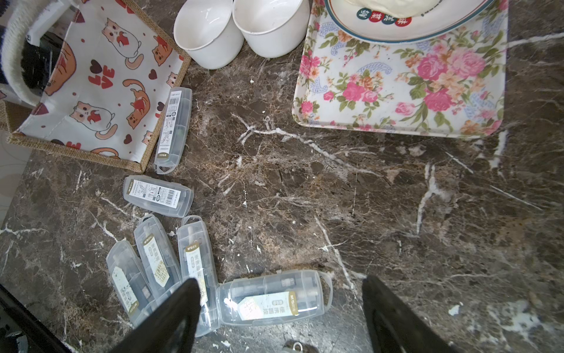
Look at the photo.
Q1. Which direction and how far sideways to align the fingertips with the plate at 373,26, in cm? Count left as positive.
A1. -11.5

Q2. Approach-axis distance from fingertips to the plate at 373,26, please. Answer in cm.
A2. 24.3

